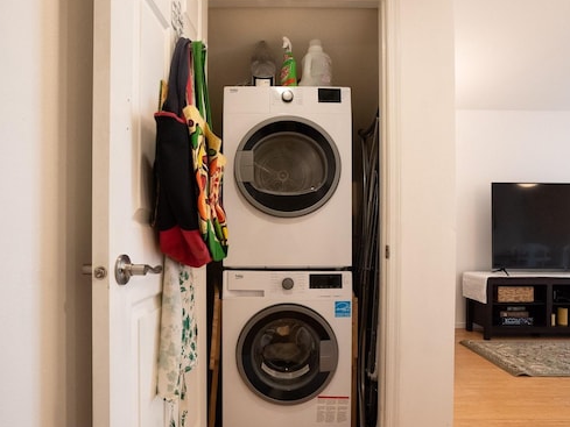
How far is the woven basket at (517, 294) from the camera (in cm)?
383.2
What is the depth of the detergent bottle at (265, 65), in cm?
213.3
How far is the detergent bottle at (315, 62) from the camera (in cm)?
207.8
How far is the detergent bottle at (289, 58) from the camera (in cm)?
202.0
